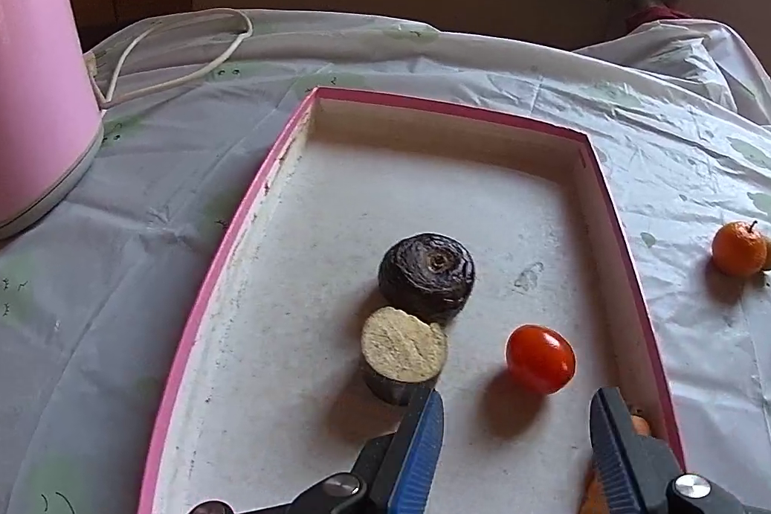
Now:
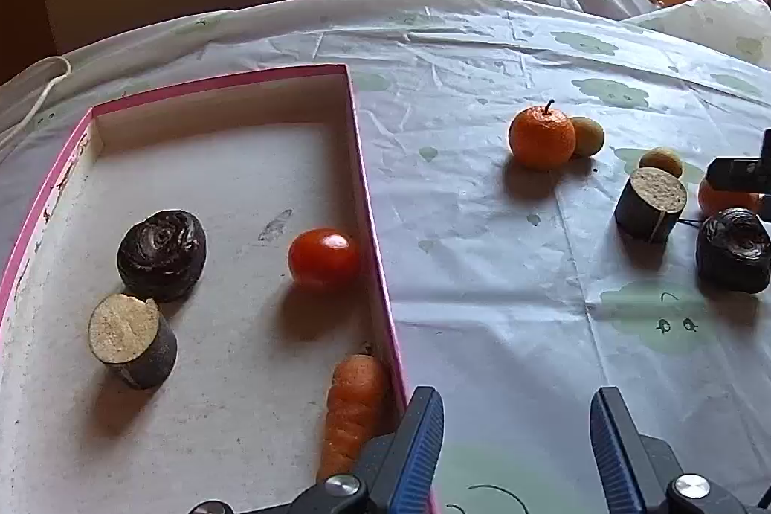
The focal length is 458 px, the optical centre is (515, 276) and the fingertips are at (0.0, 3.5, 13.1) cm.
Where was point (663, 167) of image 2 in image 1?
out of view
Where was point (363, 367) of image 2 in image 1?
[640, 426]
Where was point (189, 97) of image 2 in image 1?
[434, 115]
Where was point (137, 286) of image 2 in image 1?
[407, 304]
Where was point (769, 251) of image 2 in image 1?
out of view
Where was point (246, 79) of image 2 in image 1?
[495, 118]
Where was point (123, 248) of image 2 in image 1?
[394, 260]
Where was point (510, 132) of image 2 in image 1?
[715, 239]
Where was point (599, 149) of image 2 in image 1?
out of view
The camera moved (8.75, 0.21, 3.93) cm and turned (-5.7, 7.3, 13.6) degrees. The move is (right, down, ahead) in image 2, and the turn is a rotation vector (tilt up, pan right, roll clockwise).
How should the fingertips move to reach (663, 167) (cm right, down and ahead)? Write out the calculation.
Same point in image 1: out of view, so can't triangulate
Estimated depth ≈ 26.5 cm
Right of the camera ≈ 9.1 cm
Down from the camera ≈ -6.7 cm
From the fingertips = (right, down, depth) - fingertips = (9.1, -6.7, 26.5) - (0.0, 3.5, 13.1) = (9.1, -10.2, 13.4) cm
Between the fingers? no
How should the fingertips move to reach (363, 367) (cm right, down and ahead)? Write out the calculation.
Same point in image 1: (640, 426)
Lens distortion: too large to triangulate
Estimated depth ≈ 14.1 cm
Right of the camera ≈ -5.0 cm
Down from the camera ≈ 3.0 cm
From the fingertips = (right, down, depth) - fingertips = (-5.0, 3.0, 14.1) - (0.0, 3.5, 13.1) = (-5.0, -0.5, 1.0) cm
Between the fingers? maybe
